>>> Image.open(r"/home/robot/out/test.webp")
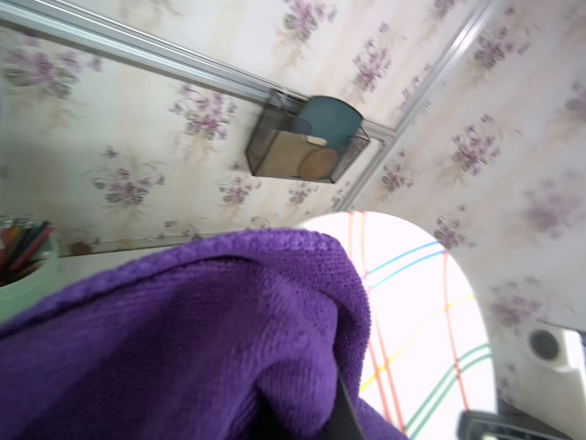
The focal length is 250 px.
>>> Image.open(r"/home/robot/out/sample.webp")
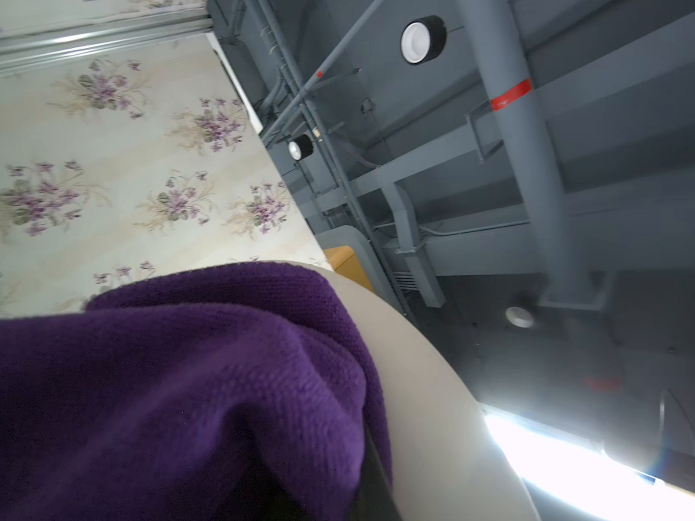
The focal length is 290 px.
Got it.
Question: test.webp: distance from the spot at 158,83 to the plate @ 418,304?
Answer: 0.474 meters.

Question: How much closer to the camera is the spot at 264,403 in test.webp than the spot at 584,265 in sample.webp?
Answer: 1.598 meters.

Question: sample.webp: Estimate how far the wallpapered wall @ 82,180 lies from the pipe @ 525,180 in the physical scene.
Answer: 1.773 meters.

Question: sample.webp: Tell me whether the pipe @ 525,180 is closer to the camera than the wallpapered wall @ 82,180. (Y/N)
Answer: N.

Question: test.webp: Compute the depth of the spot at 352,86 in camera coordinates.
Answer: 0.594 meters.

